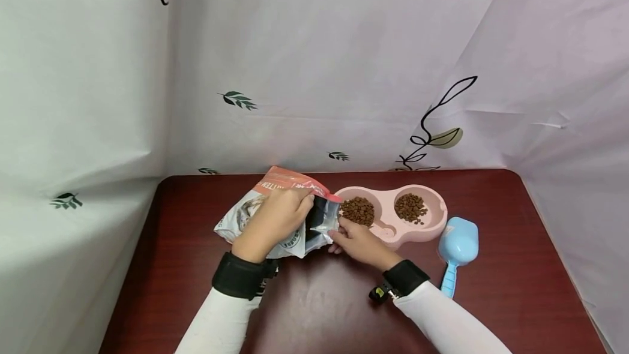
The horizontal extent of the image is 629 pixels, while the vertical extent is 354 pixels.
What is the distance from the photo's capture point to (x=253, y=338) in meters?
0.561

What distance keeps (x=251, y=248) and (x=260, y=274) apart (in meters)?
0.042

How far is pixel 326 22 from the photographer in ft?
1.236

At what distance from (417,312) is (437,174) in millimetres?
459

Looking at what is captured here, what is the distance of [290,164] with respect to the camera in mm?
729

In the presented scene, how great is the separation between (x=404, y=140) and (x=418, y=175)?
7.99 inches

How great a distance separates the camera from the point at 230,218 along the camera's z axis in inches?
23.48

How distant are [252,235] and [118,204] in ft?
0.993

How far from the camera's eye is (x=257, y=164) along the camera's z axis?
2.402 feet

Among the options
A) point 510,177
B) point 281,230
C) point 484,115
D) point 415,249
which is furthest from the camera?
point 510,177

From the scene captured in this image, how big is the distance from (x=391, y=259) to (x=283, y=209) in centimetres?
21.8

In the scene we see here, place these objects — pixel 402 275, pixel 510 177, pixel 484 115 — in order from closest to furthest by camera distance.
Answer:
pixel 402 275, pixel 484 115, pixel 510 177

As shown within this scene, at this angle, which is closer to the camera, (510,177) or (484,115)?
(484,115)

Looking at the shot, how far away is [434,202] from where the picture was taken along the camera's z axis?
2.196 feet

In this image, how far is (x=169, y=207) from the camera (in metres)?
0.705

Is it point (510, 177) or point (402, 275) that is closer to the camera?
point (402, 275)

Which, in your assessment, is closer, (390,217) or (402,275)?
(402,275)

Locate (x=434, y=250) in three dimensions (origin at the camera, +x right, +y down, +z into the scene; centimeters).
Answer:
(28.8, 19.5, 64.8)

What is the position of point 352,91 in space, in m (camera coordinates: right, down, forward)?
(0.066, -0.166, 0.482)

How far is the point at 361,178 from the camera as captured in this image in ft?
2.748

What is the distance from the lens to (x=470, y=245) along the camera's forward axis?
1.965 feet

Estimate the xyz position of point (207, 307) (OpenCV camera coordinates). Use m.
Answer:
(-0.139, 0.190, 0.373)

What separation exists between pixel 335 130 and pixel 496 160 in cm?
45.3
